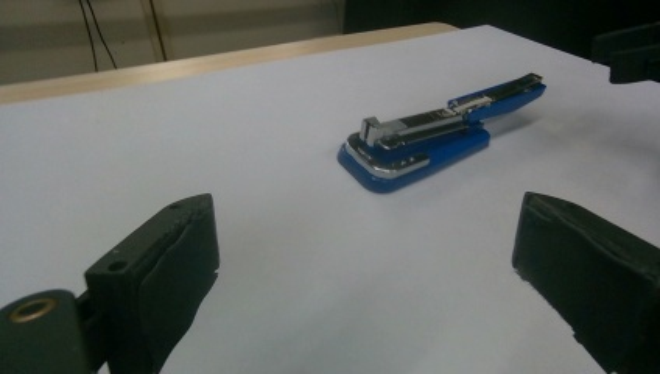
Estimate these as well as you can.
Prompt: Tell me the distance from the viewpoint to the spot at pixel 405,105. (in inches) Leave out the unit.
Response: 13.4

Prompt: When you look at this picture and think about how far things are from the camera, which would you say is nearer, the spot at pixel 366,64 or the spot at pixel 120,39?
Response: spot at pixel 366,64

Prompt: how far away is the spot at pixel 511,36 from the spot at pixel 405,105
(in inches) Leave out the unit.
Response: 13.2

Prompt: What's the 3D distance the spot at pixel 366,64 to the spot at pixel 129,128 (inches)? Leave out the unit.
Response: 10.5

Prompt: Camera-to-spot at pixel 129,128 range (inches)? Leave out the unit.
Response: 10.7

Prompt: Is the spot at pixel 201,169 in excess of 4 inches from the lens?
Response: yes

